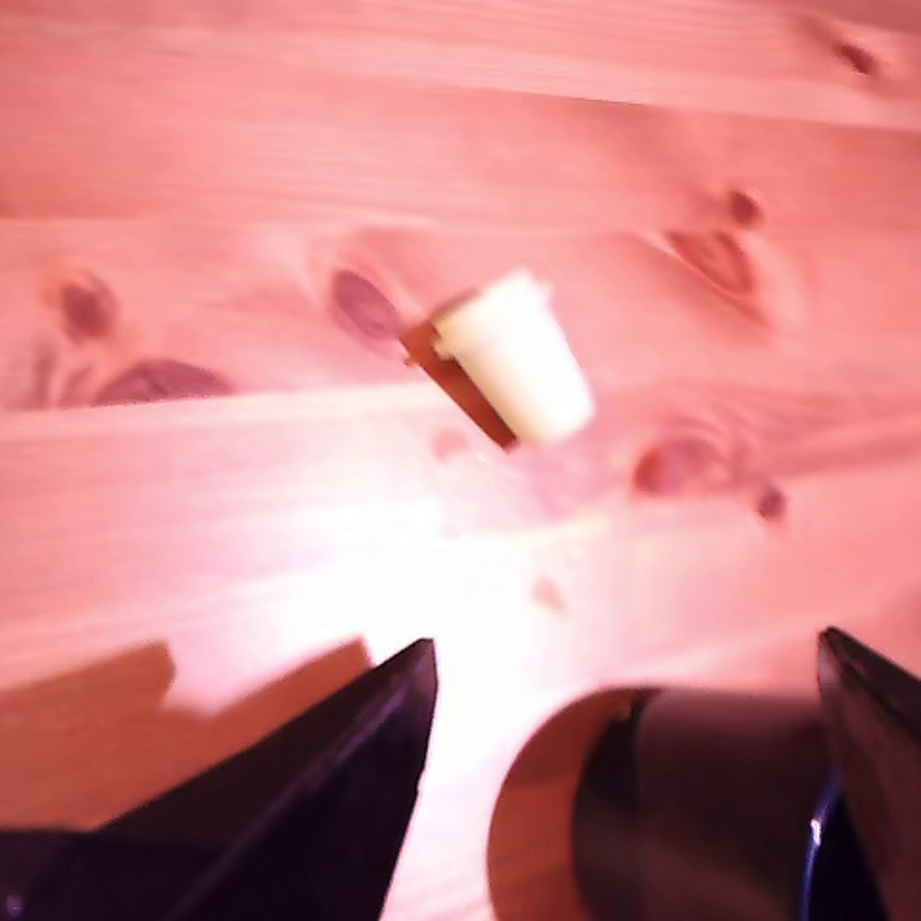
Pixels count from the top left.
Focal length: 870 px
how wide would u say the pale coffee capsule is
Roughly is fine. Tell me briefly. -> Something like 3 centimetres.
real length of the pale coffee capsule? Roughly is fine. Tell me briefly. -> Roughly 4 centimetres at its longest.
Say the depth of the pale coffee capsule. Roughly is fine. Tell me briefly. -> 23 centimetres or so.
